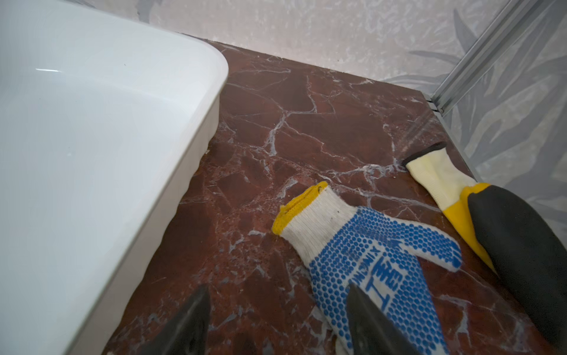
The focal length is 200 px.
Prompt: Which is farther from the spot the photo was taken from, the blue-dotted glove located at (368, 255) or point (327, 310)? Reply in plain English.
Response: Looking at the blue-dotted glove located at (368, 255) and point (327, 310), the one further back is the blue-dotted glove located at (368, 255).

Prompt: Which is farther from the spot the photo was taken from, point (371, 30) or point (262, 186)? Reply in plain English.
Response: Looking at point (371, 30) and point (262, 186), the one further back is point (371, 30).

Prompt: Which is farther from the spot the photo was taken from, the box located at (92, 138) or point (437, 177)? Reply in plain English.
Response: Looking at the box located at (92, 138) and point (437, 177), the one further back is point (437, 177).

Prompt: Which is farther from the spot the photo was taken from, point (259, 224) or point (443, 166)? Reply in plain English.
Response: Looking at point (259, 224) and point (443, 166), the one further back is point (443, 166).

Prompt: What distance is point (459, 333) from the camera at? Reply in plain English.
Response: The distance between the lens and point (459, 333) is 0.156 m.

